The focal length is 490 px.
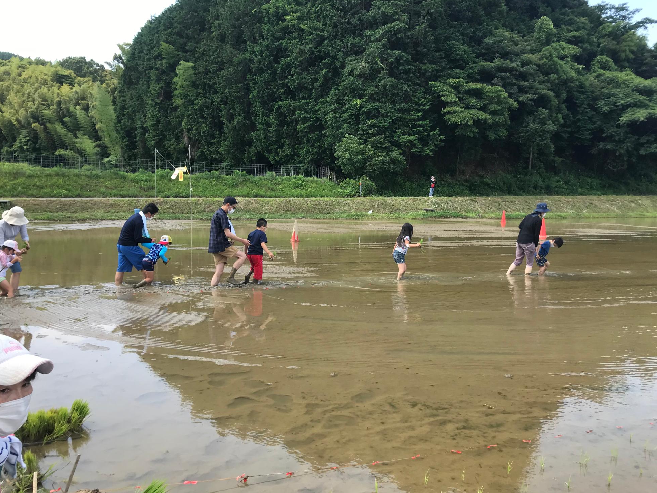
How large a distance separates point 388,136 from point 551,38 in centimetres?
2055

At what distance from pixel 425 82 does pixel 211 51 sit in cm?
2033

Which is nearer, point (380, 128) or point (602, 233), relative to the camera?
point (602, 233)

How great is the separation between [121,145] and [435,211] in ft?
127

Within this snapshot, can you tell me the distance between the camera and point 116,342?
605 centimetres

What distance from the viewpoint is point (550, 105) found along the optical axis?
41.0 metres

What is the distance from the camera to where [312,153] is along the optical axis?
40.5m

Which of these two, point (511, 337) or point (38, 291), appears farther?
point (38, 291)

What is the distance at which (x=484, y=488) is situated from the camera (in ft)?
10.4

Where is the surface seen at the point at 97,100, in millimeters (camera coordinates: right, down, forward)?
(-23742, -15032, 50492)

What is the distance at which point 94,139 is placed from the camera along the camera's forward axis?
55112 millimetres

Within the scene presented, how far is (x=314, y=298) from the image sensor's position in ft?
27.7

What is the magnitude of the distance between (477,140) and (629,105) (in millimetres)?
14762

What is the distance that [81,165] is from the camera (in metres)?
43.4

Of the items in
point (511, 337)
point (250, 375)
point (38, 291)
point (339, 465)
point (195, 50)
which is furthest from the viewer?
point (195, 50)

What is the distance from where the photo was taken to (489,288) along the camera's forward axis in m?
9.41

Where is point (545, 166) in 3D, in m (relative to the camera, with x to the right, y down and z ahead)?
(20.84, -7.67, 47.06)

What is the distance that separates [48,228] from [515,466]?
2177cm

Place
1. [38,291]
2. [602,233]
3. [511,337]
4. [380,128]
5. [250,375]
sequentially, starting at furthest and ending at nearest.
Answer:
1. [380,128]
2. [602,233]
3. [38,291]
4. [511,337]
5. [250,375]

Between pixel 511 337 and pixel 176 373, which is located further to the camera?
pixel 511 337

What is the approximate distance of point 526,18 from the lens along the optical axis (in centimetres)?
4921

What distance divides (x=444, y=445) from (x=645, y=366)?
2.99 meters

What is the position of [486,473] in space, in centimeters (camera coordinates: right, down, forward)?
(107, 153, 332)
